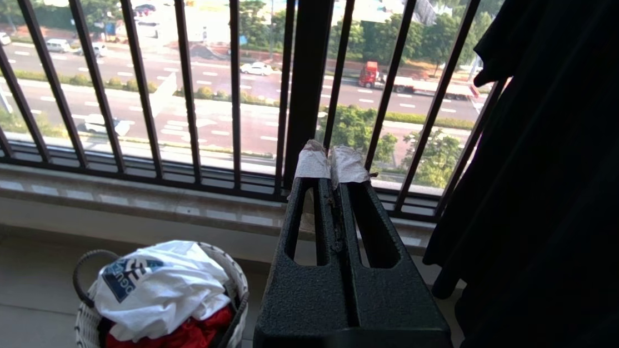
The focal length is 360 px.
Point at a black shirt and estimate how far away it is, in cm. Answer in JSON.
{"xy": [569, 163], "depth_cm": 39.7}
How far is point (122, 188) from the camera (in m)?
1.187
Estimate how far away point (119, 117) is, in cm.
107.6
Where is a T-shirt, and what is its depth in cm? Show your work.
Pixel: (163, 288)
Endpoints: (144, 248), (176, 328)
Apparent span = sqrt((176 - 144)^2 + (328 - 248)^2) = 86 px
True span: about 19.8 cm
Distance = focal length * true span / apparent span = 360 * 19.8 / 86 = 82.9 cm
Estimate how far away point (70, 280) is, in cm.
122.3
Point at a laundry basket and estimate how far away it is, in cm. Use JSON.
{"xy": [86, 329], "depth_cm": 81.2}
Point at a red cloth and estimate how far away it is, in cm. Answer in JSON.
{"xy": [174, 341], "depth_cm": 75.0}
